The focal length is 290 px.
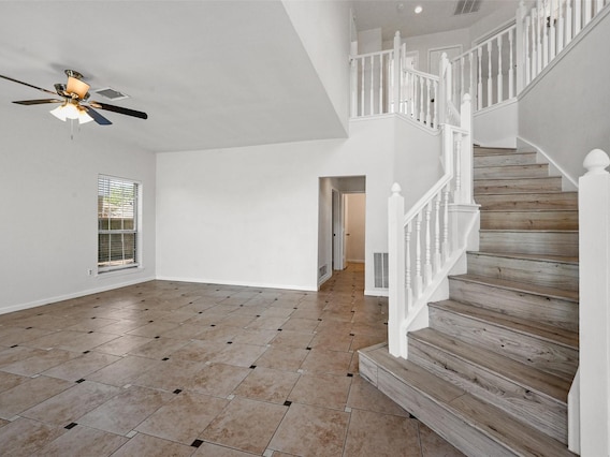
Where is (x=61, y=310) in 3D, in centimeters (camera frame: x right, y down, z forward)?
(-338, 115, 415)

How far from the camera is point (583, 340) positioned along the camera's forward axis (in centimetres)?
111

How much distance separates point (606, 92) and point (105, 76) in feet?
15.6

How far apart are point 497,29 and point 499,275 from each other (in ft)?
17.3

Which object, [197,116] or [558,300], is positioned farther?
[197,116]

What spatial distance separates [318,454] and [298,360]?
1.03 meters

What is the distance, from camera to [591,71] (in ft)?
8.40

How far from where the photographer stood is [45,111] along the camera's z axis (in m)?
4.24

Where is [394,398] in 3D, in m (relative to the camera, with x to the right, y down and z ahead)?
(0.61, 1.14, 1.90)

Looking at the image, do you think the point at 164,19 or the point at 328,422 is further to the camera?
the point at 164,19

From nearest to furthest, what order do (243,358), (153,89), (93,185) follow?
(243,358)
(153,89)
(93,185)

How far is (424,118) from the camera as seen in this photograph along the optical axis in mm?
5347

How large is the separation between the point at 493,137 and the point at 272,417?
478 cm

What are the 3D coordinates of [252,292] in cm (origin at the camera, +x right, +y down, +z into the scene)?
(-91, 113, 509)

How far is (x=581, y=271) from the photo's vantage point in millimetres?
1116

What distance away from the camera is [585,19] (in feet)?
9.03

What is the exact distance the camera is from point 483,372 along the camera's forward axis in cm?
156

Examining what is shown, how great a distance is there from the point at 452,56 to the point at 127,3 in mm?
6612

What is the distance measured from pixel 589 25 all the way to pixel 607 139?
1.20 m

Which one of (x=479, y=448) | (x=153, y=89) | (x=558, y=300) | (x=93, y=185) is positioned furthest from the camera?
(x=93, y=185)

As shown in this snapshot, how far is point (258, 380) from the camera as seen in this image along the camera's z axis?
2244 mm

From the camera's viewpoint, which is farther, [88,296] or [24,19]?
[88,296]

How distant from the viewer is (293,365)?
2.46 meters
